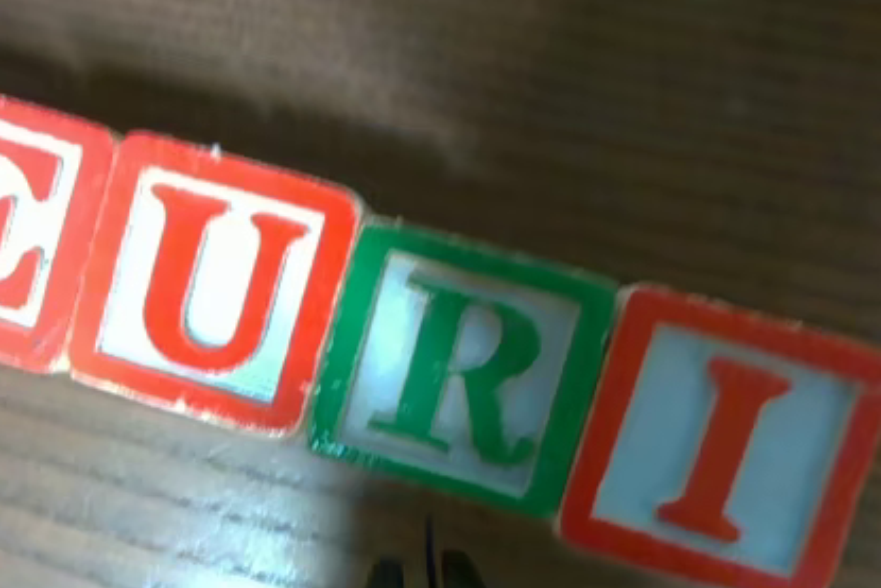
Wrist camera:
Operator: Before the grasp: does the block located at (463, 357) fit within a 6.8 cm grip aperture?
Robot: Yes
